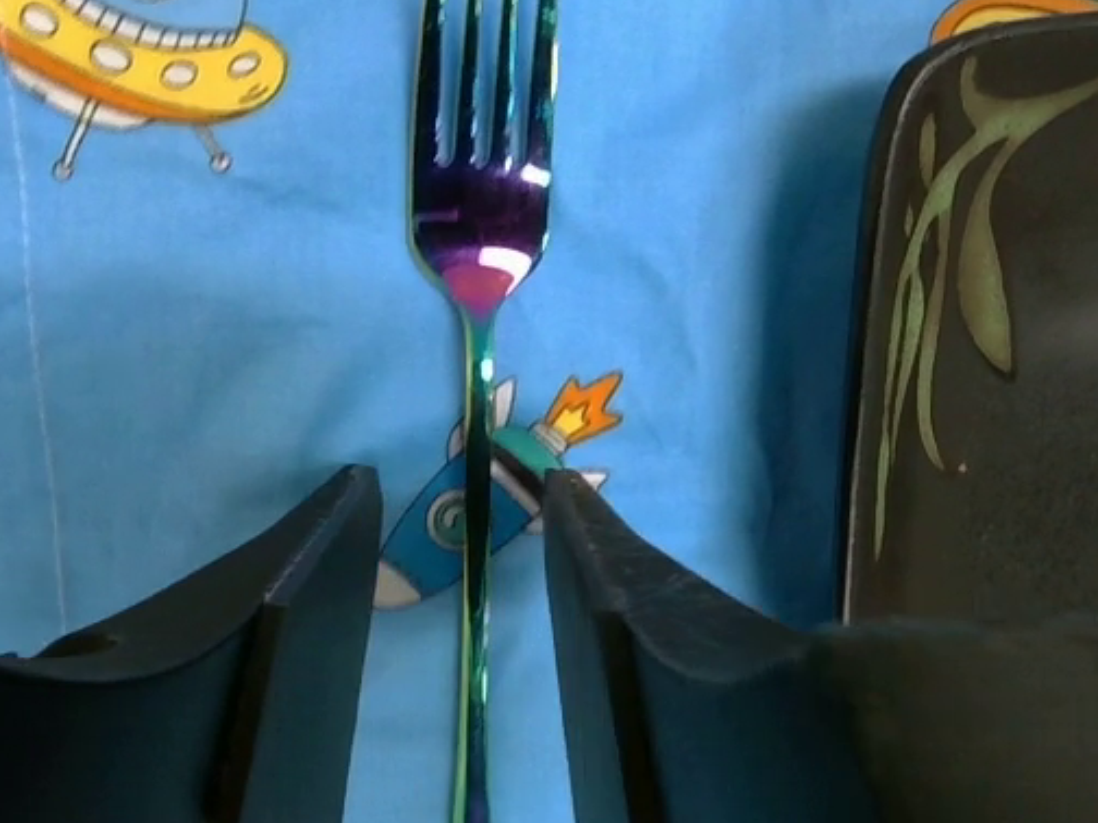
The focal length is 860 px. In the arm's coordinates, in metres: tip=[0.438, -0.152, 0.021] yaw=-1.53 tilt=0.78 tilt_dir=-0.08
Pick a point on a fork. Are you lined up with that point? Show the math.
Fork: pixel (480, 194)
Where the gripper would land if lowered vertically: (455, 480)
Error right in the image ≈ 0.005 m
Error up in the image ≈ 0.049 m
Image right, in the arm's axes = (cos(yaw), sin(yaw)) = (cos(-1.53), sin(-1.53)) = (0.041, -0.999)
Image up, in the arm's axes = (-sin(yaw), cos(yaw)) = (0.999, 0.041)
Move = error right × image right + error up × image up = 0.005 × (0.041, -0.999) + 0.049 × (0.999, 0.041) = (0.049, -0.003) m
New position = tip + move = (0.438, -0.152) + (0.049, -0.003) = (0.487, -0.155) m
Length of the move = √(0.049² + (-0.003)²) = 0.049 m
Lined up (within 0.02 m)? 0.049 ≥ 0.02, so no
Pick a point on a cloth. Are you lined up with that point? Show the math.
Cloth: pixel (118, 340)
Where the gripper would land if lowered vertically: (455, 480)
Error right in the image ≈ -0.056 m
Error up in the image ≈ 0.025 m
Image right, in the arm's axes = (cos(yaw), sin(yaw)) = (cos(-1.53), sin(-1.53)) = (0.041, -0.999)
Image up, in the arm's axes = (-sin(yaw), cos(yaw)) = (0.999, 0.041)
Move = error right × image right + error up × image up = -0.056 × (0.041, -0.999) + 0.025 × (0.999, 0.041) = (0.023, 0.057) m
New position = tip + move = (0.438, -0.152) + (0.023, 0.057) = (0.461, -0.095) m
Length of the move = √(0.023² + 0.057²) = 0.061 m
Lined up (within 0.02 m)? 0.061 ≥ 0.02, so no
